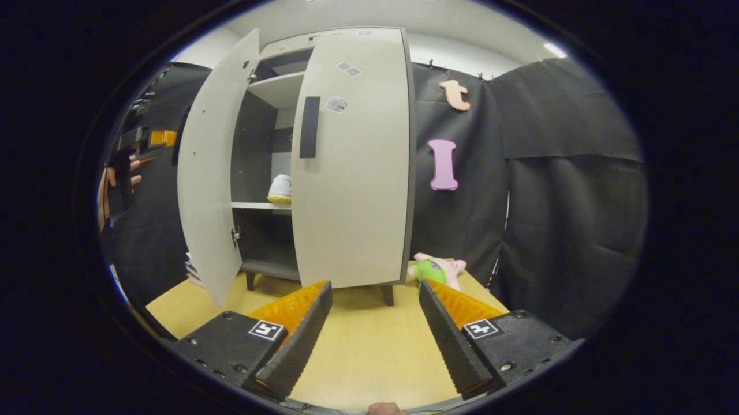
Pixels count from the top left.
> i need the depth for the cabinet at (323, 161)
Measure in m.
0.349 metres
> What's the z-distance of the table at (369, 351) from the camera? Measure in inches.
11.7 inches
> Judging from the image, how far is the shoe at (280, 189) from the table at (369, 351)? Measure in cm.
47.4 centimetres
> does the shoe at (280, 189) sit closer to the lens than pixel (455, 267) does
Yes
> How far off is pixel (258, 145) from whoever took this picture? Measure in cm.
53.5 centimetres
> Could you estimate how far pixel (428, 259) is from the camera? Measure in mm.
674 millimetres
